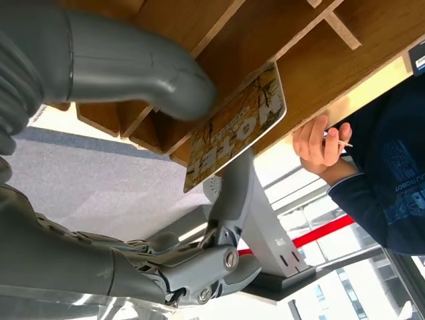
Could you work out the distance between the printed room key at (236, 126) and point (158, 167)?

I'd say 78.5 inches.

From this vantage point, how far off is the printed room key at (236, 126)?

Roughly 4.4 inches.

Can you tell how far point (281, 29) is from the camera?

Estimated at 4.4 inches.

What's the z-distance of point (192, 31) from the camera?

4.5 inches from the camera.

